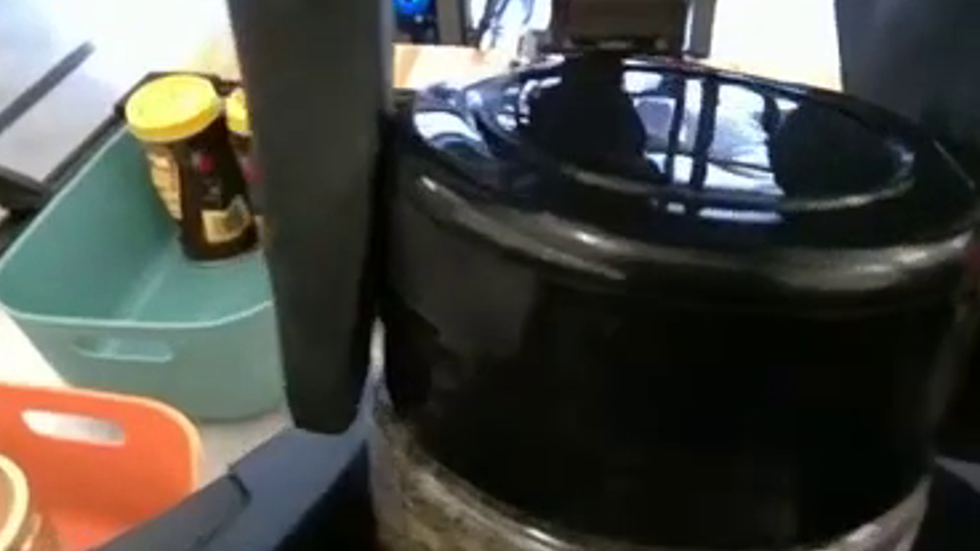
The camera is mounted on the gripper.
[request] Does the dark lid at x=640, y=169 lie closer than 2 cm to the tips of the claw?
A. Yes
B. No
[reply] B
